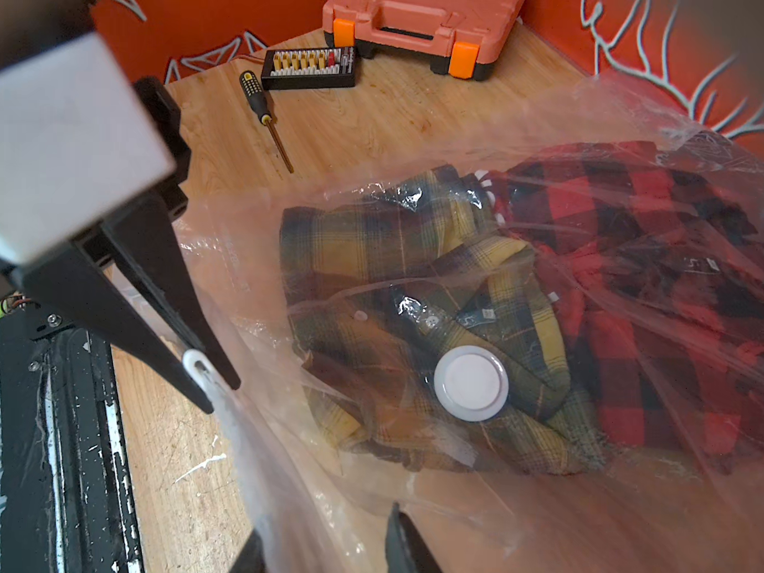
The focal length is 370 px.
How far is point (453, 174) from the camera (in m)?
0.437
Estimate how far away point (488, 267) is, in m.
0.335
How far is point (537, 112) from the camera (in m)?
0.513
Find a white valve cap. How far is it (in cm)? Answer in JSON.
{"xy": [464, 403], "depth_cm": 31.1}
